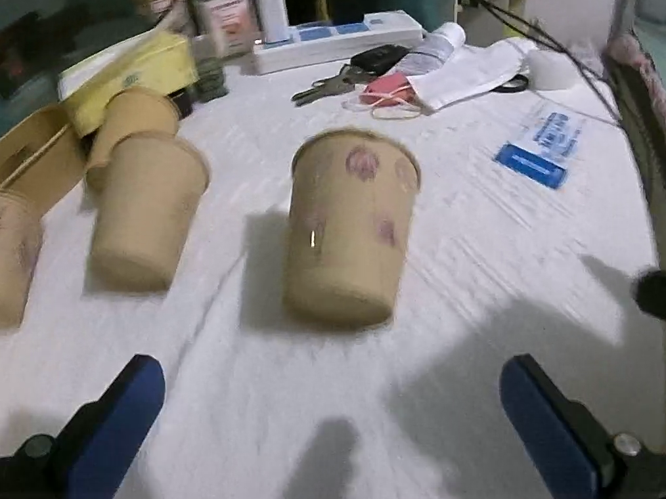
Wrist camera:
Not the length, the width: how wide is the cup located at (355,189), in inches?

2.3 in

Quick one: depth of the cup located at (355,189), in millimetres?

189 mm

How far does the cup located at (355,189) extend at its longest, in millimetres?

101 mm

